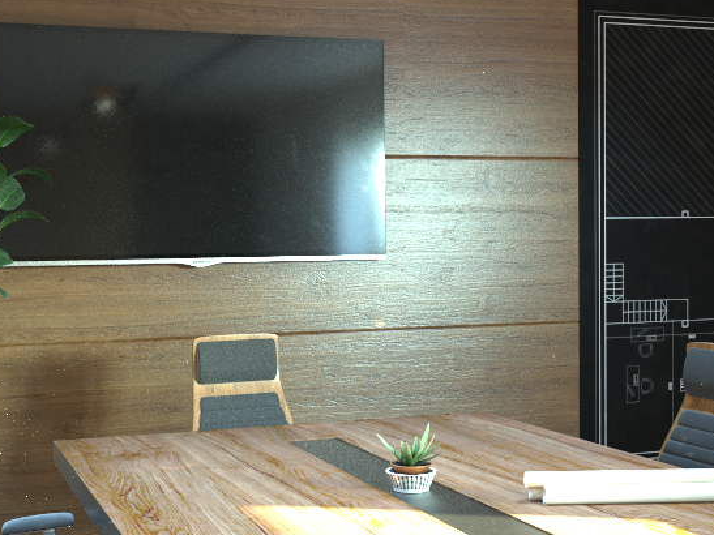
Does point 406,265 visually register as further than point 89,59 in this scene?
Yes

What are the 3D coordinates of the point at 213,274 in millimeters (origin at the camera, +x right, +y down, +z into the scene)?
(-738, 37, 5919)

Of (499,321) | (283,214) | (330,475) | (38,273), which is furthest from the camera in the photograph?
(499,321)

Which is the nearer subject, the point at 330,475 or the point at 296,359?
the point at 330,475

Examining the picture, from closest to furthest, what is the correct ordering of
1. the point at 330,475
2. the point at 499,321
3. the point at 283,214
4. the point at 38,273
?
1. the point at 330,475
2. the point at 38,273
3. the point at 283,214
4. the point at 499,321

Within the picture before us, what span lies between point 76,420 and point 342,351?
144 centimetres

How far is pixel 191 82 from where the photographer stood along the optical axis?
5790 millimetres

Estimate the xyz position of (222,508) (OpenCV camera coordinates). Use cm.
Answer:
(-37, 66, 314)

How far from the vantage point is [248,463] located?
148 inches

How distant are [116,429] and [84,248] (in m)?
0.93

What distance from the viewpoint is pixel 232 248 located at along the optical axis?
588 cm

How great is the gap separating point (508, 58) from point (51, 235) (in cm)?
271

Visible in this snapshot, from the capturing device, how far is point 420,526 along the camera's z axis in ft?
9.60

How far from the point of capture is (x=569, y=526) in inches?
115

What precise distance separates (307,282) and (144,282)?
0.87 metres

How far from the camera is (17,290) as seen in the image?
219 inches

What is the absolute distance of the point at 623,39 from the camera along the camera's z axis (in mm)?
6899

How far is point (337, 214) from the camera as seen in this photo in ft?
20.0

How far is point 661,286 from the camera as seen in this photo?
7027 millimetres

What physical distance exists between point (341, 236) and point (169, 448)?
2.26 m

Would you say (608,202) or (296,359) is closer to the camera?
(296,359)

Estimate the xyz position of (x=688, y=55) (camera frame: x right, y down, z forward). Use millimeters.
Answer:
(1992, -1274, 7068)

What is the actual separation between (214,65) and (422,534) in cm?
354
